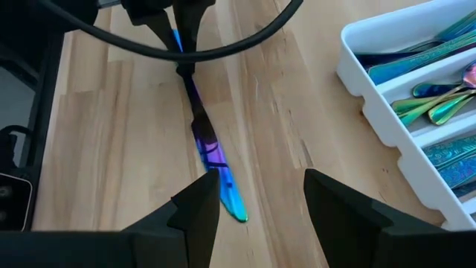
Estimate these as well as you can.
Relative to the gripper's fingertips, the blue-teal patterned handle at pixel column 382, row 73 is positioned 13.2 centimeters right, 3.0 centimeters up and 14.9 centimeters forward.
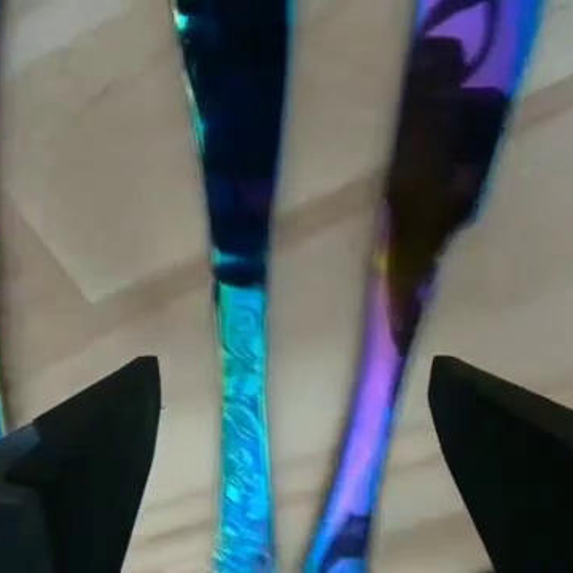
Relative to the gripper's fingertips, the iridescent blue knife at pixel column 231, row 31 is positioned 1.3 centimeters left, 6.7 centimeters up and 0.3 centimeters back.
